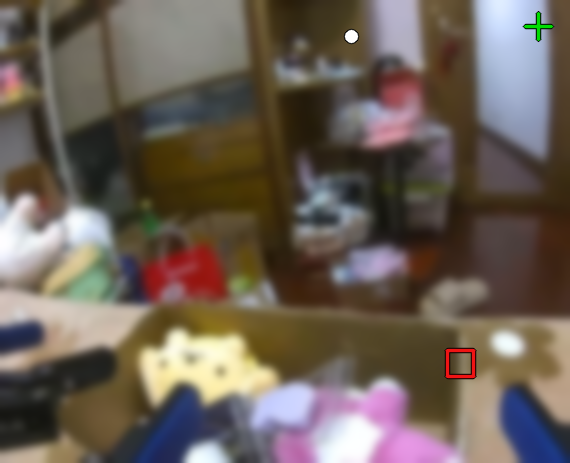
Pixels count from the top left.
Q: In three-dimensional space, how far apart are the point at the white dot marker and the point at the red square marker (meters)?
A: 1.40
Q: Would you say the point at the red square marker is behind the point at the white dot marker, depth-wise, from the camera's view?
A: no
